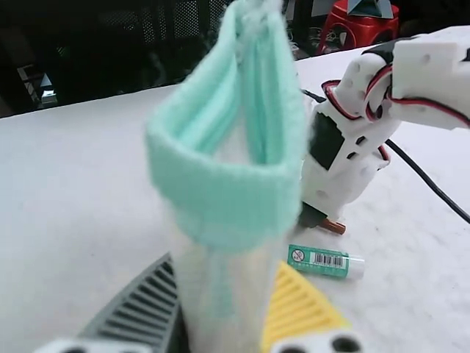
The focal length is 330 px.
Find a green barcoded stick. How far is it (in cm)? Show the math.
Position in the image: (327, 262)
Opposite edges: (287, 255), (363, 269)
Apparent size = √((363 − 287)² + (269 − 255)²) = 77 px
Actual size ≈ 6.3 cm
Depth = focal length × actual size / apparent size = 330 × 6.3 / 77 = 27.0 cm
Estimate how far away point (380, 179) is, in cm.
34.5
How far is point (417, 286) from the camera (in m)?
0.265
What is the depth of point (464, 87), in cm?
15.0
